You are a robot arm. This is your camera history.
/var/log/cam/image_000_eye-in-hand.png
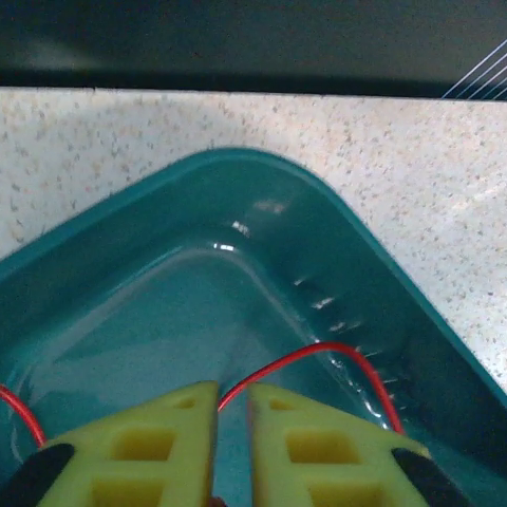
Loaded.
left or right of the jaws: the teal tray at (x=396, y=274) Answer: right
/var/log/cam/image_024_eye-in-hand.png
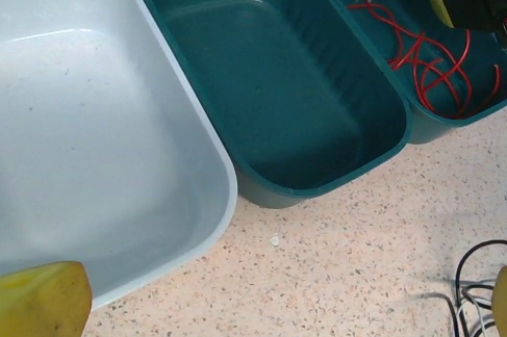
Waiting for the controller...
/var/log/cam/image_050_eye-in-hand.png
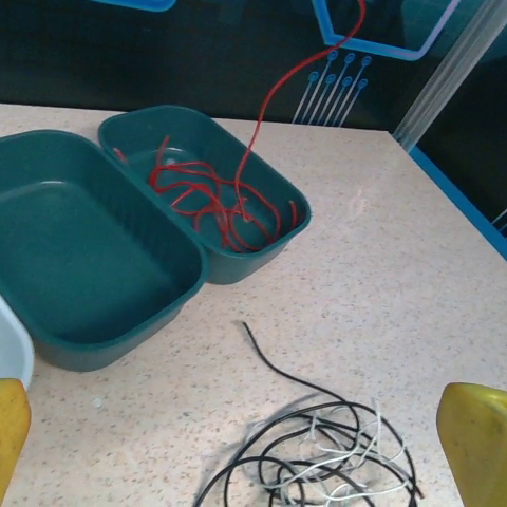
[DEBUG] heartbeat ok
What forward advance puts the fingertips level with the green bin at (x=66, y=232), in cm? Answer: 31.6
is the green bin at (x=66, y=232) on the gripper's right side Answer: nope
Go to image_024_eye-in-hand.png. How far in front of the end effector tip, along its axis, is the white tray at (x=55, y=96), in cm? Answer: 22.6
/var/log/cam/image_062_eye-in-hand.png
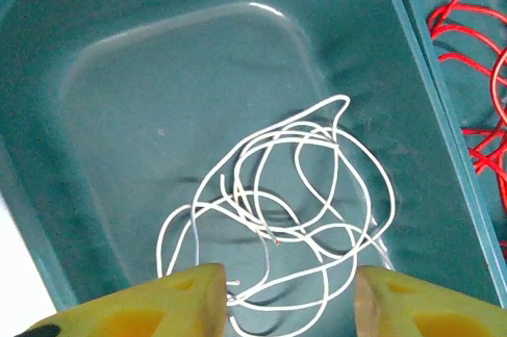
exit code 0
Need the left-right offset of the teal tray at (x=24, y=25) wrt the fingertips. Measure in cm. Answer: left: 8.4
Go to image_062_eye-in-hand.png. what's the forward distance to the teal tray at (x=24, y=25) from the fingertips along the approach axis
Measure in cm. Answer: 5.9
